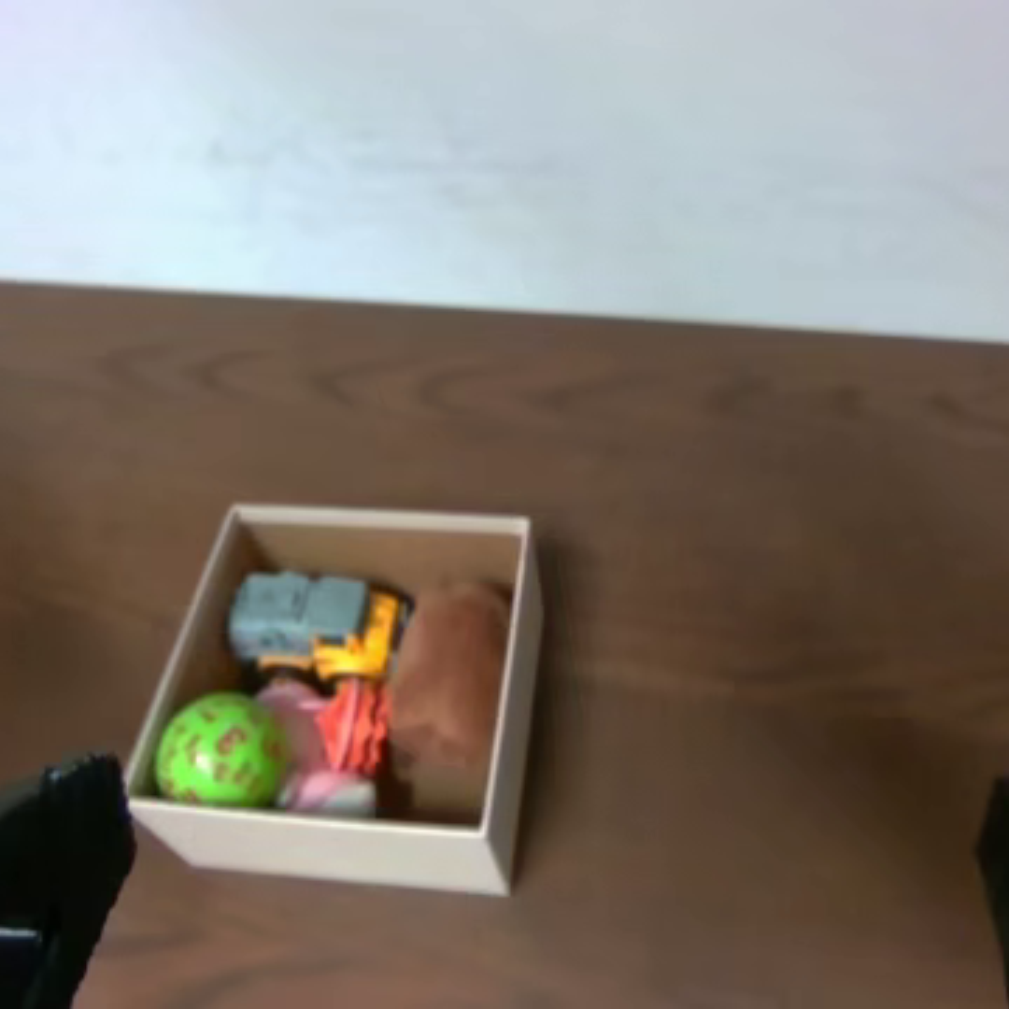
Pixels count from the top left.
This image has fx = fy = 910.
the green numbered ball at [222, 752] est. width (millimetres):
63
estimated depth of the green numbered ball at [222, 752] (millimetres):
455
